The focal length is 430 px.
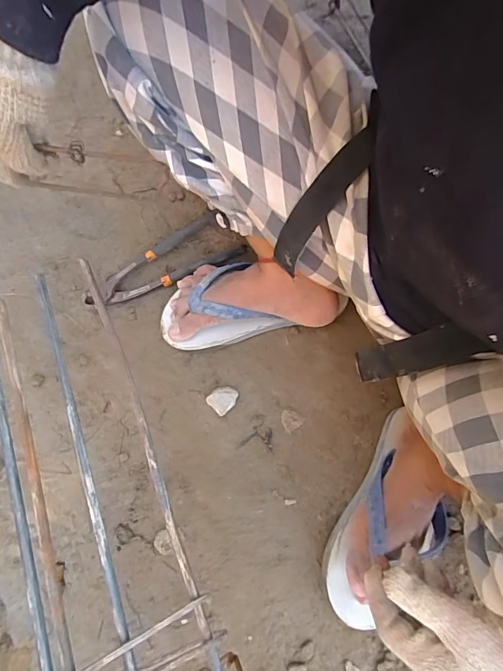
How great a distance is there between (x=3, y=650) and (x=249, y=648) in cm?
26.5

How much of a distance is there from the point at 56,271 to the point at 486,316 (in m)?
0.55

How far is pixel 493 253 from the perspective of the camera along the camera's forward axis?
0.20 metres

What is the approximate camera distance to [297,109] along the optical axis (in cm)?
36.8

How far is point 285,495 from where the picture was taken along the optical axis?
20.46 inches

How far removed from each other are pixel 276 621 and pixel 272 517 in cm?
10.7

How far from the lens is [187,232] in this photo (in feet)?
2.01

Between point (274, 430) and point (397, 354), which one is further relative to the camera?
point (274, 430)

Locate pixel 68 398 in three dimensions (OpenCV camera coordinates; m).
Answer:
(-0.164, 0.057, 0.388)

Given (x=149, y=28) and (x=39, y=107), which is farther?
(x=149, y=28)

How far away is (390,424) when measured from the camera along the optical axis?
53.4 centimetres

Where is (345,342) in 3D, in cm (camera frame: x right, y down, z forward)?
(12.5, 0.9, 57.7)

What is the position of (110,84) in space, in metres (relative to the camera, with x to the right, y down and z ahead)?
(-0.129, -0.230, 0.397)

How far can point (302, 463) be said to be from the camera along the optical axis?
532 millimetres

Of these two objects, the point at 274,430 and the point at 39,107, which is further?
the point at 274,430

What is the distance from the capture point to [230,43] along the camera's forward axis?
35.2 centimetres

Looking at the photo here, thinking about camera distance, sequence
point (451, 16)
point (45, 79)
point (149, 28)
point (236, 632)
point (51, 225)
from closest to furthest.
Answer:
point (451, 16) → point (45, 79) → point (149, 28) → point (236, 632) → point (51, 225)

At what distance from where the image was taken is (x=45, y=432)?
53.6 centimetres

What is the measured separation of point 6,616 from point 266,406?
368 millimetres

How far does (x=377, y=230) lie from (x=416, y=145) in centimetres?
13.1

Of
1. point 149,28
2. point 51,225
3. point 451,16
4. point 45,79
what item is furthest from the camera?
point 51,225

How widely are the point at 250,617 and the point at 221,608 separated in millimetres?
34

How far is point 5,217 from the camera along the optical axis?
63.3cm
